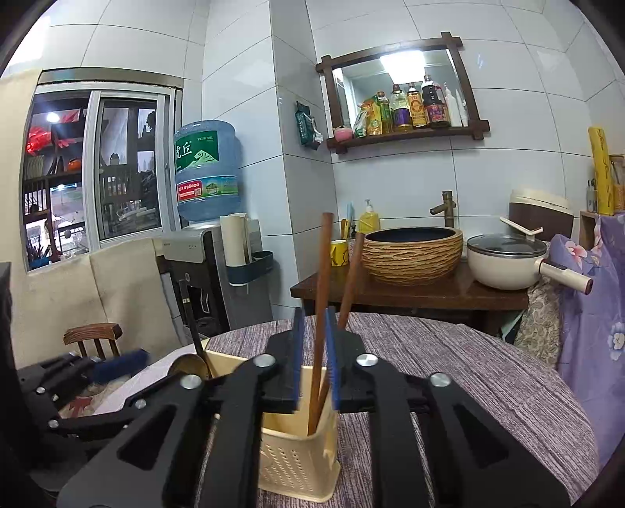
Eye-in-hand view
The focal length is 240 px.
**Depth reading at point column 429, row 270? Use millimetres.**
652

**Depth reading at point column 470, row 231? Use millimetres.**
894

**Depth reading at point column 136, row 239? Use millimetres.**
810

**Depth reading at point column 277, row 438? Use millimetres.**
114

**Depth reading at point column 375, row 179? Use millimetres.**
1067

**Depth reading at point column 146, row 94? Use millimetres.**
726

